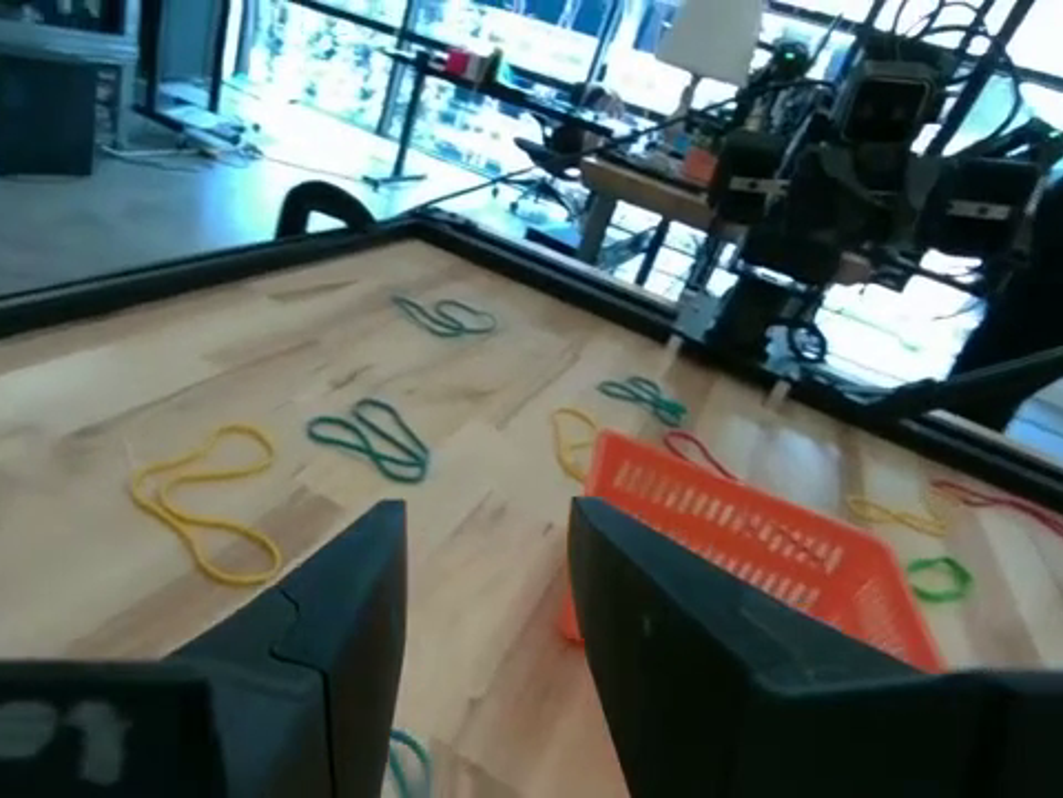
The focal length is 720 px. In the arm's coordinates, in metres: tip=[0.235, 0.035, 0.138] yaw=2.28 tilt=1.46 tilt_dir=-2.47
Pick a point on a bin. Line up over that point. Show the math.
Bin: pixel (758, 555)
Where the gripper would land: below the image
Error right in the image ≈ 0.204 m
Error up in the image ≈ 0.210 m
Image right, in the arm's axes = (cos(yaw), sin(yaw)) = (cos(2.28), sin(2.28)) = (-0.651, 0.759)
Image up, in the arm's axes = (-sin(yaw), cos(yaw)) = (-0.759, -0.651)
Move = error right × image right + error up × image up = 0.204 × (-0.651, 0.759) + 0.210 × (-0.759, -0.651) = (-0.292, 0.018) m
Goal = tip + move = (0.235, 0.035) + (-0.292, 0.018) = (-0.057, 0.053) m
Distance to move = √((-0.292)² + 0.018²) = 0.293 m
Lined up before the move (within 0.02 m)? 0.293 ≥ 0.02, so no
